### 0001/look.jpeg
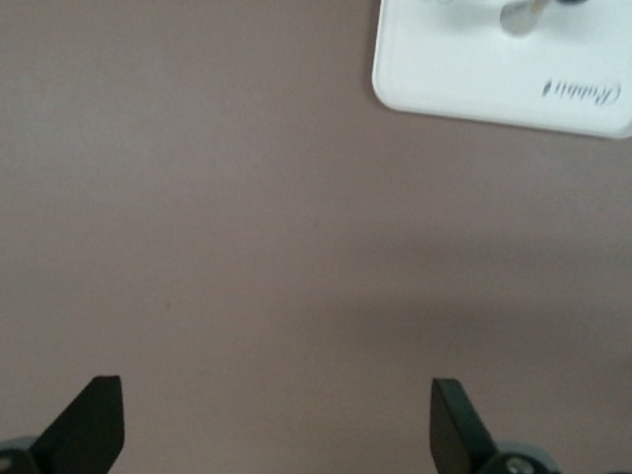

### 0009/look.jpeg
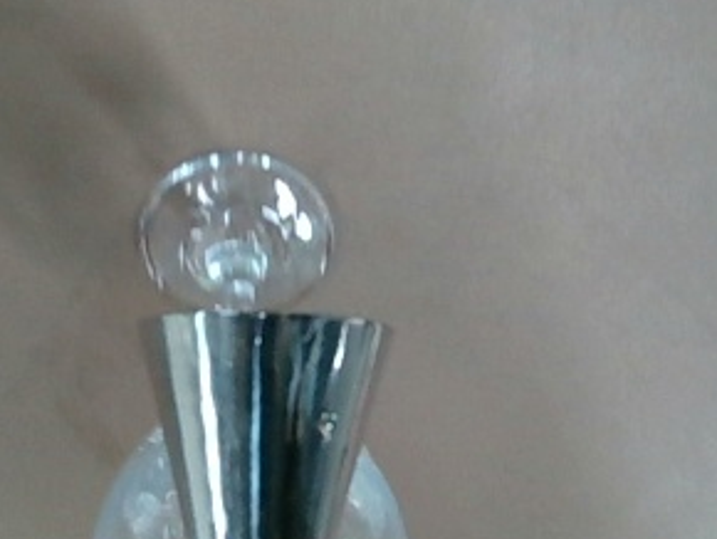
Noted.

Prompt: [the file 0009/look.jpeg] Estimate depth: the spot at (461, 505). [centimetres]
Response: 44.3 centimetres or so.

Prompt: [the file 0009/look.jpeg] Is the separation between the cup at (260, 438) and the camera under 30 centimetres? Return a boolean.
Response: true

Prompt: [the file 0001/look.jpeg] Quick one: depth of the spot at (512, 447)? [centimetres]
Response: Looks like 61.4 centimetres.

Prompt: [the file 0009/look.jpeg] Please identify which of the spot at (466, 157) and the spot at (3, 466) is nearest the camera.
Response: The spot at (466, 157) is in front.

